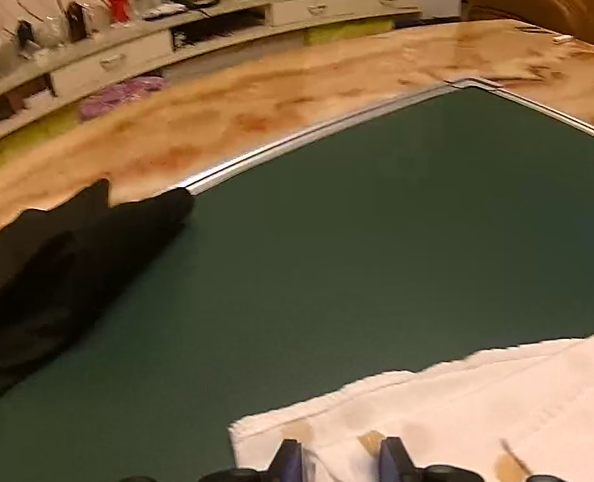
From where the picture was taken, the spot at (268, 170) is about 352 millimetres away.
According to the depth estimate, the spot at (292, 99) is 520 millimetres from the camera.
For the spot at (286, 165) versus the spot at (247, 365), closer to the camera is the spot at (247, 365).
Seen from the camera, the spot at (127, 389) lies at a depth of 205 millimetres.
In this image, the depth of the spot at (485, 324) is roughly 217 millimetres.
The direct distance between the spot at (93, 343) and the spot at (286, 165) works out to 193 millimetres.
